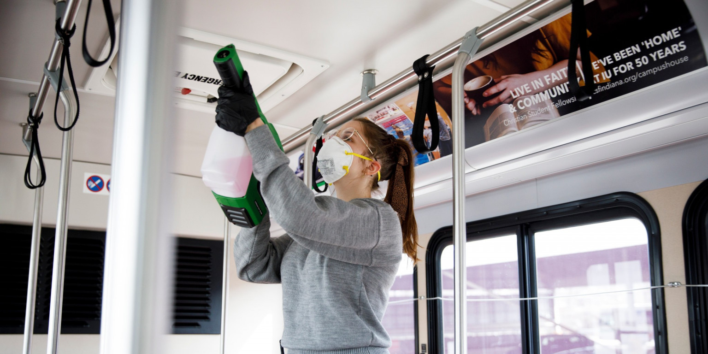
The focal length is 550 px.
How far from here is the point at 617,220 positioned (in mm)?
3801

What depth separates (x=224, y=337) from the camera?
3.69 meters

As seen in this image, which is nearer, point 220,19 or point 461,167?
point 461,167

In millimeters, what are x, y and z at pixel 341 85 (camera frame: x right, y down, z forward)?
(-80, -572, 3453)

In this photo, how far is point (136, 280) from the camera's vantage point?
31 centimetres

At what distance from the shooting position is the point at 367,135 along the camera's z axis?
1898 millimetres

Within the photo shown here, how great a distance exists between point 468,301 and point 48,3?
3947mm

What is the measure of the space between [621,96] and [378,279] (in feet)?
6.14

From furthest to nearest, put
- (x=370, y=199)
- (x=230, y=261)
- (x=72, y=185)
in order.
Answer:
(x=230, y=261) → (x=72, y=185) → (x=370, y=199)

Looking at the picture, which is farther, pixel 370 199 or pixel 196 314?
pixel 196 314

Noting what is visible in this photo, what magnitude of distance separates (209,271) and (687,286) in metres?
4.05

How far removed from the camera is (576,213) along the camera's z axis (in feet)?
13.1

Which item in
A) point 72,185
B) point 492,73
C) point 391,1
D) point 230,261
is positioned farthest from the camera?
point 230,261

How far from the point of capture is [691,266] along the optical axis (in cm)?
323

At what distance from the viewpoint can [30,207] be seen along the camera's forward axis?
472 cm

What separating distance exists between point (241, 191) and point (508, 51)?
2085 millimetres

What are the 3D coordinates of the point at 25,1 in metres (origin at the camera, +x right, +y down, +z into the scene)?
(-1.46, -0.78, 2.44)

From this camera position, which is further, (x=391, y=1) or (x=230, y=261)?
(x=230, y=261)

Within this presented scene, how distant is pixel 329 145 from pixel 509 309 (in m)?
3.31

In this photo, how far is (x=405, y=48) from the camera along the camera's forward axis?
2961mm

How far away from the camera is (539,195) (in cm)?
428

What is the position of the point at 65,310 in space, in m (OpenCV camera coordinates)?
(-2.53, 1.17, 4.82)

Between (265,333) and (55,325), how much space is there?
3.74 m
